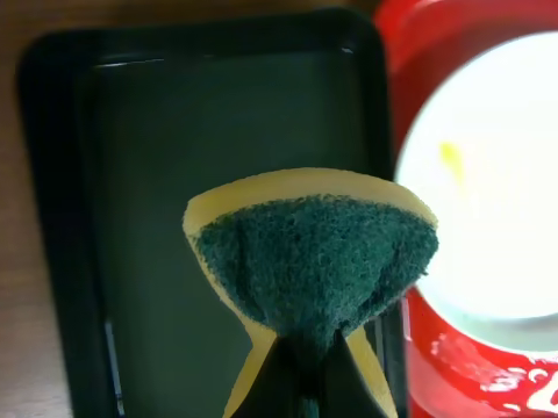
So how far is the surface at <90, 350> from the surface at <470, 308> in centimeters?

23.5cm

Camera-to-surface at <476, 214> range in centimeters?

22.6cm

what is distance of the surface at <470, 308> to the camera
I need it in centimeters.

23.1cm

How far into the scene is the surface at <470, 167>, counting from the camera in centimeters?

22.3cm

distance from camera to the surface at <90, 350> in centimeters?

23.3cm

